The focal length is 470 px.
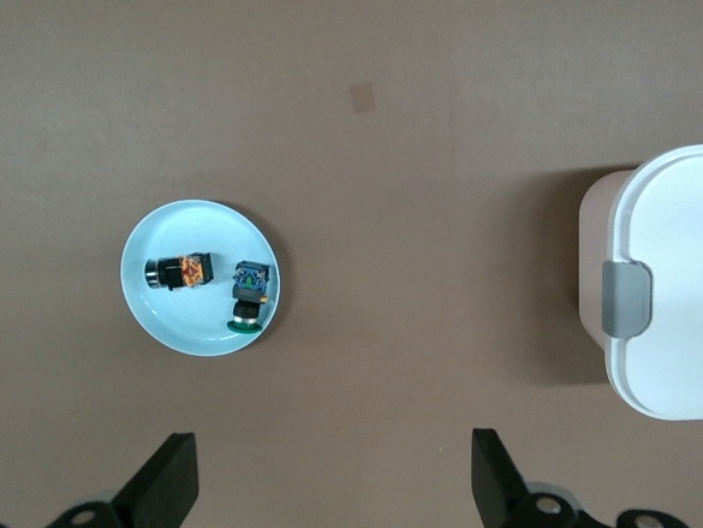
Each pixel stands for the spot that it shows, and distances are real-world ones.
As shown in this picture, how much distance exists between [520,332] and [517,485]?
461mm

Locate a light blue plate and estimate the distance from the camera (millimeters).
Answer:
(194, 333), 570 millimeters

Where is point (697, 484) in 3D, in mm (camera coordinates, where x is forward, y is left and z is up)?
(569, -437, -278)

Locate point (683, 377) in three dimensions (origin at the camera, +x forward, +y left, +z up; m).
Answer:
(0.384, -0.282, -0.096)

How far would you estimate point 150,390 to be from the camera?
0.594 metres

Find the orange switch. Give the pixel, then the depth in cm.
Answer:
(177, 271), 52.3 cm

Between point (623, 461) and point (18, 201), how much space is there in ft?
2.622

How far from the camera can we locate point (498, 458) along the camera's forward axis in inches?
4.95

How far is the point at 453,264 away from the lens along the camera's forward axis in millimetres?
534

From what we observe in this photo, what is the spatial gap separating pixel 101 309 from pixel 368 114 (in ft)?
1.301

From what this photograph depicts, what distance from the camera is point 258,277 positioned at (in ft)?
1.722

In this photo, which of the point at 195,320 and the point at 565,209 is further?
the point at 195,320

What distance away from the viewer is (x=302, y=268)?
21.58 inches

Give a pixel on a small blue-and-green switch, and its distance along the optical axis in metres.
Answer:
[254, 290], 0.526 metres

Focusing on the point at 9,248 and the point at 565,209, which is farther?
the point at 9,248

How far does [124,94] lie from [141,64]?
0.125 ft

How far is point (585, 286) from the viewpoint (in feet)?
1.558

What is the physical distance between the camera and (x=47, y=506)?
2.104 feet

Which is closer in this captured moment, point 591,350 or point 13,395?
point 591,350

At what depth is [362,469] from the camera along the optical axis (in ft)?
1.961

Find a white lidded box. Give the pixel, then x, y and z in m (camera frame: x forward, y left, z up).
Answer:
(687, 283), at (0.368, -0.275, -0.016)
